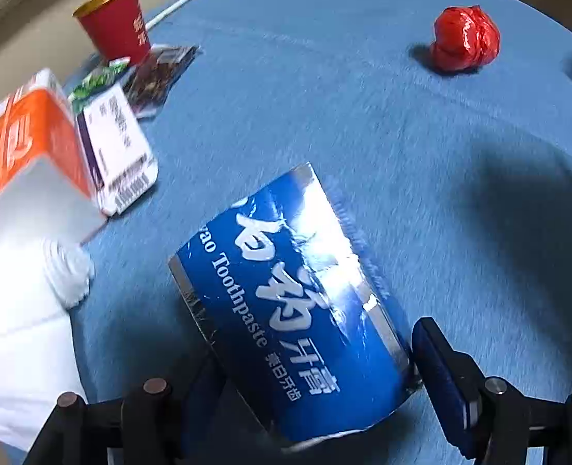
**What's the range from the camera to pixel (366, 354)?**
Roughly 89 mm

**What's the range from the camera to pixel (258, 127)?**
Roughly 203 mm

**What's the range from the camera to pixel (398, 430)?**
Roughly 116 mm

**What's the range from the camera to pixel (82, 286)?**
Roughly 155 mm

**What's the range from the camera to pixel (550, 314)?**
Roughly 127 mm

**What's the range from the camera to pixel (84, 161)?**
Roughly 181 mm

